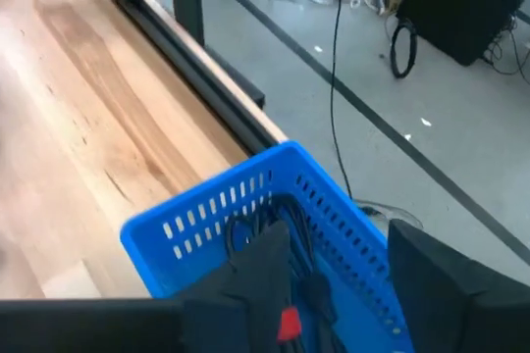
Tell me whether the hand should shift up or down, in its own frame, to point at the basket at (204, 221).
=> down
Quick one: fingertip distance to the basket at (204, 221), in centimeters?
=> 11.3
